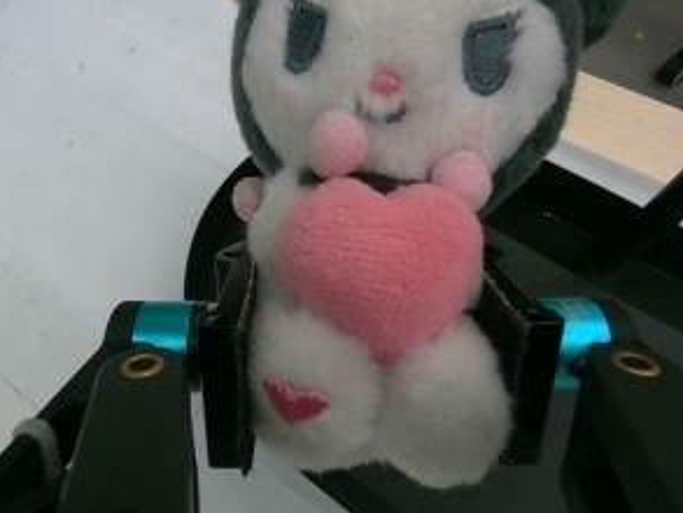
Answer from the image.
Where along the depth axis is point (451,33), counting from the camera? No need to be exact. Don't use digits.
Eight centimetres.

How distant is point (388,243) from point (602,19)? No need to be exact. Don't use digits.
Six centimetres.

Which one is less deep in the scene, point (541,395) or point (54,10)?
Point (541,395).

From the camera, how far is point (602,19)? No need to be exact. Don't use digits.
Nine centimetres.

What distance separates point (532,397) from the camera? No need to be exact. Don't use digits.
Eight centimetres.

I'd like to know the distance between point (451,33) and point (341,78). No need to be exact. Don't use digits.
Two centimetres.

Depth of point (341,78) from the viewer? No need to be exact. Don't use digits.
Eight centimetres.

At what distance from the camera does point (388,243) appear? No need to be exact. Don't use digits.
Seven centimetres.

